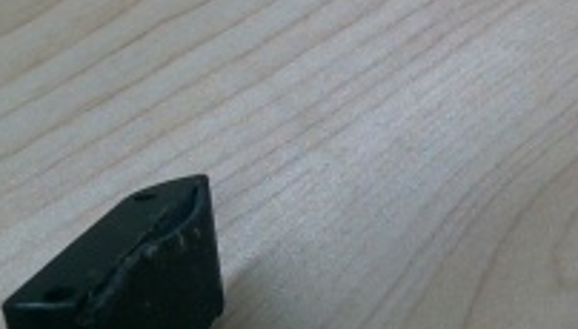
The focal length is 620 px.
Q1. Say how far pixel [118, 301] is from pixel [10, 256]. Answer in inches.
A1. 2.2 in.

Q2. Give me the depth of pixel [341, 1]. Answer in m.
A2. 0.133 m.

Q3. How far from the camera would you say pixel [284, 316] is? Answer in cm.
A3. 10.0 cm.

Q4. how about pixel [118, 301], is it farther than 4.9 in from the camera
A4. No.

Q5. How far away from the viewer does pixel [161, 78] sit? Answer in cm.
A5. 13.0 cm.

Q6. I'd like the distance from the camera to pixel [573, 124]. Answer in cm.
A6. 11.0 cm.

